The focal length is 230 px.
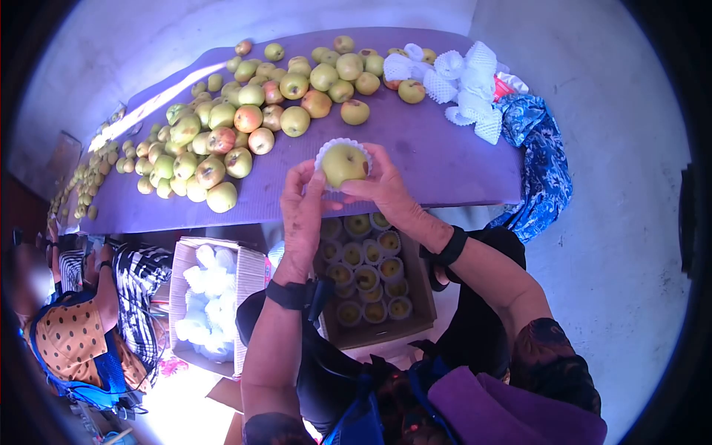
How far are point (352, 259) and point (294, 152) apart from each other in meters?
0.399

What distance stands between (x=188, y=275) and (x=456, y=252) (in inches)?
30.46

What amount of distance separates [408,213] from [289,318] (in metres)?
0.213

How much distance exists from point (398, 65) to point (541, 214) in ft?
1.609

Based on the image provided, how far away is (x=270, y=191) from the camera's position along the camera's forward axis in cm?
44.1

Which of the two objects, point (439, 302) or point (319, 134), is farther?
point (439, 302)

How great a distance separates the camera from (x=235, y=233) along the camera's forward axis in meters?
0.798

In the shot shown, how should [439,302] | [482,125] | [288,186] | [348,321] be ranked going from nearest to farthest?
[288,186] < [482,125] < [348,321] < [439,302]

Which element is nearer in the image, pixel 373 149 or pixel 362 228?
pixel 373 149

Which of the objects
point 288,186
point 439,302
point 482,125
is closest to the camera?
point 288,186

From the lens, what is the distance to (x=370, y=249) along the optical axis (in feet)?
2.353

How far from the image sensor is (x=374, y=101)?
1.629 feet

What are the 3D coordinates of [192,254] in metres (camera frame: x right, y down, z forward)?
(-0.570, 0.123, 0.677)

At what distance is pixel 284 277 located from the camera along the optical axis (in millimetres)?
278

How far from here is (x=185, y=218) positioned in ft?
1.426

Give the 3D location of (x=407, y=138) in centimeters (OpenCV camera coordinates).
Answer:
(12.7, -17.8, 45.9)

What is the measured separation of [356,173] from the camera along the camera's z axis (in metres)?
0.304

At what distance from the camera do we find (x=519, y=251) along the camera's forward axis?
32.4 centimetres

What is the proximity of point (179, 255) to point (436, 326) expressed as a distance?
0.940 metres

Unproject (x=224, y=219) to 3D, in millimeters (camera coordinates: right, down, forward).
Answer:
(-262, -2, 429)

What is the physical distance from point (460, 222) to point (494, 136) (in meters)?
0.469

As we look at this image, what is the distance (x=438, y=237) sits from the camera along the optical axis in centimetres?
29.1
